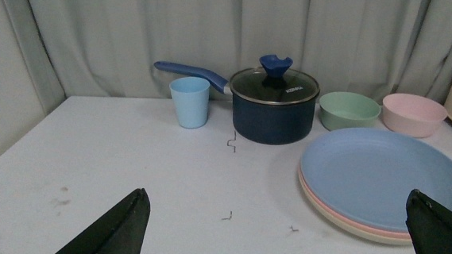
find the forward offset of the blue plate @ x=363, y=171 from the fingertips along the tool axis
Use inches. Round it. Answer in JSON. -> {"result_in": 13}
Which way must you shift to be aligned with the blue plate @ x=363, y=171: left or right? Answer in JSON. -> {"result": "right"}
